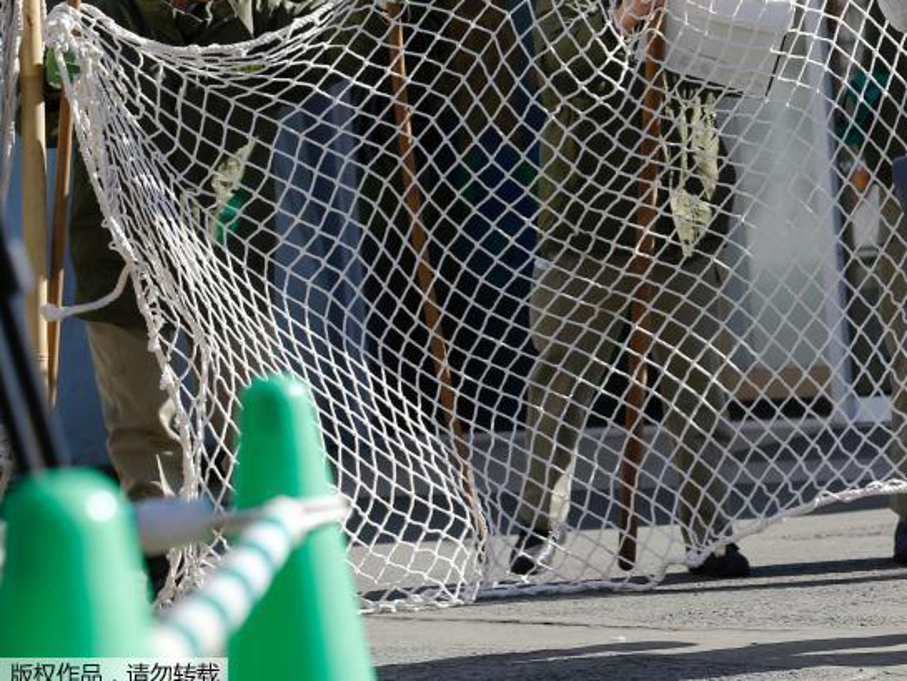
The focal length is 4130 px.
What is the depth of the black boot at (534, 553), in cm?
1128.1
